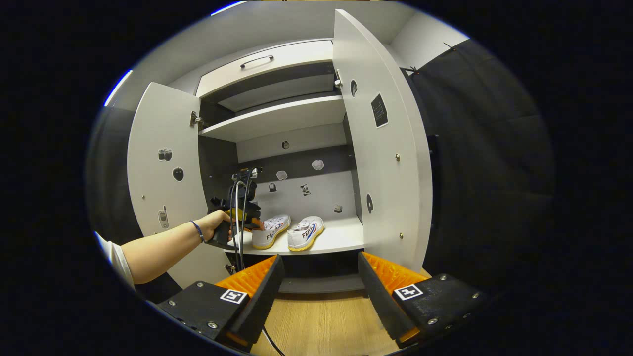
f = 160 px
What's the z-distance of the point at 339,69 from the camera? 30.6cm
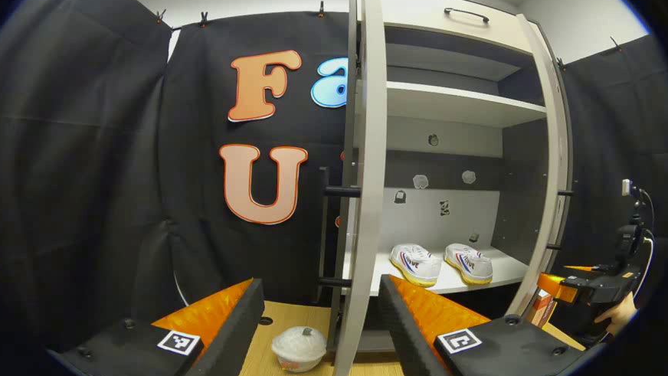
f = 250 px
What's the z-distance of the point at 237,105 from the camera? 78.9cm
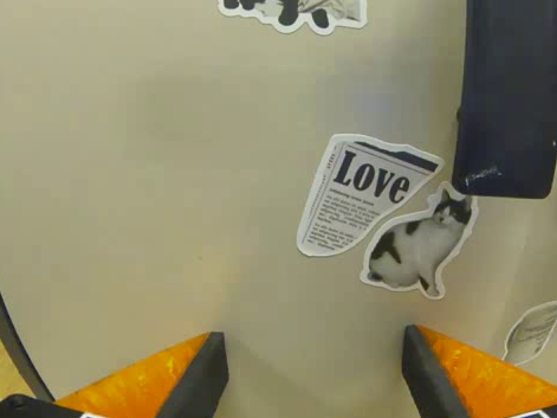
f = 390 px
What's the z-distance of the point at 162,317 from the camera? 15.8cm
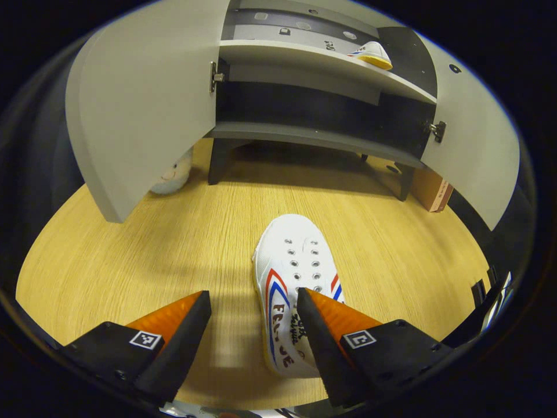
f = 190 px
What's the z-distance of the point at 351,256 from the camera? 26.7cm
